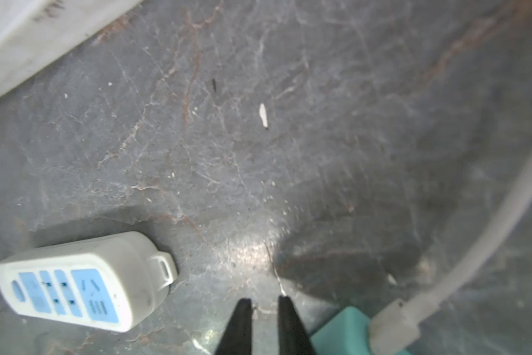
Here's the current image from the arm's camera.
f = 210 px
**Question:** Is a rightward sweep from the image centre the one that risks meeting the blue button @ (17, 289)?
**Answer:** No

**Question:** If the robot grabbed the small power strip @ (98, 283) when it meant to grab the teal plug @ (340, 341), did it err to the right or left?
**Answer:** Left

**Question:** If the blue button @ (17, 289) slides left in the image, does the sideways gap between it and the small power strip @ (98, 283) get smaller?
**Answer:** No

**Question:** A laser rangefinder at the camera fires one pulse that strikes both the teal plug @ (340, 341) and the blue button @ (17, 289). Does the reflection off the teal plug @ (340, 341) come back earlier?
**Answer:** Yes

